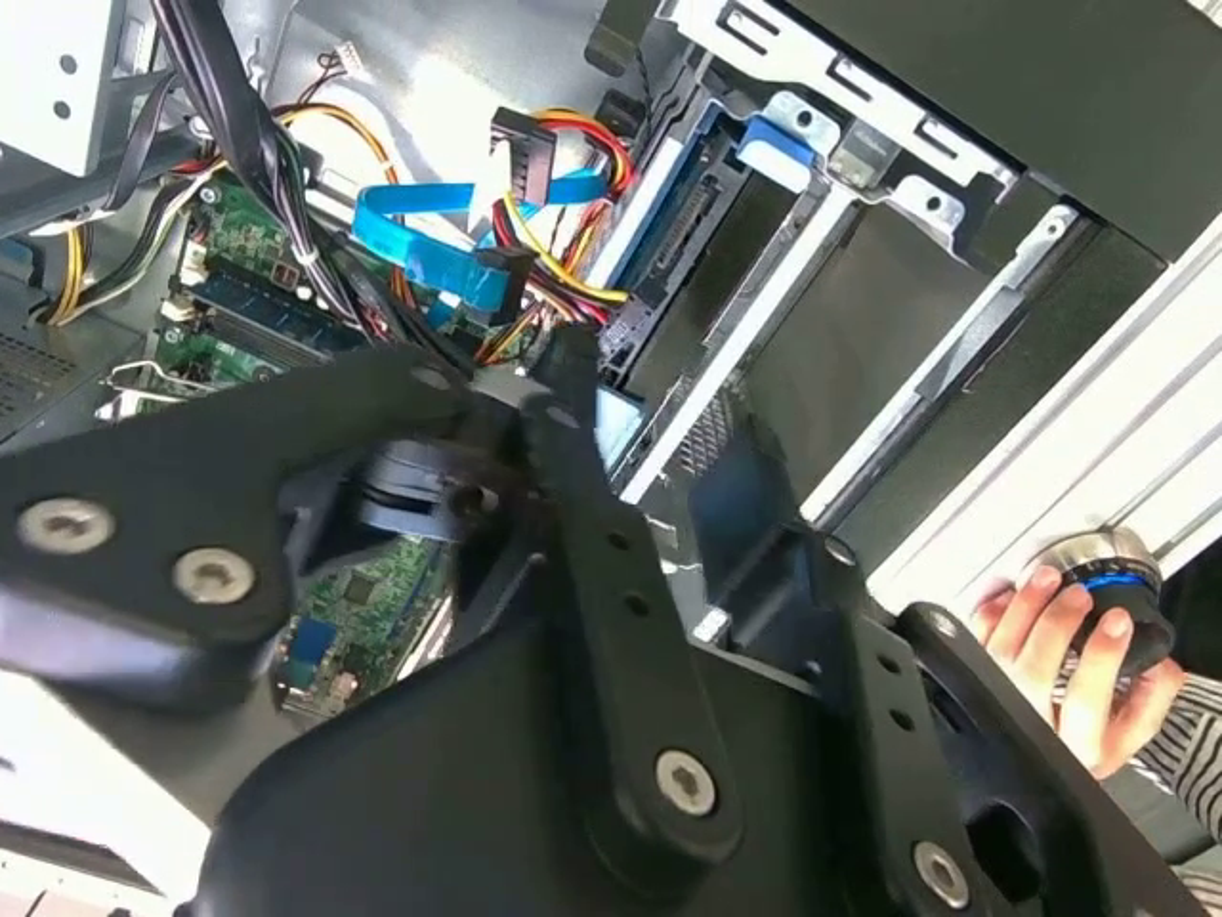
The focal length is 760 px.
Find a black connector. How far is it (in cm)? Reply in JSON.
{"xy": [531, 144], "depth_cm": 17.4}
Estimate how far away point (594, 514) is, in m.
0.09
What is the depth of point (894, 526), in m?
0.20
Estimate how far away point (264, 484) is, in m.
0.08
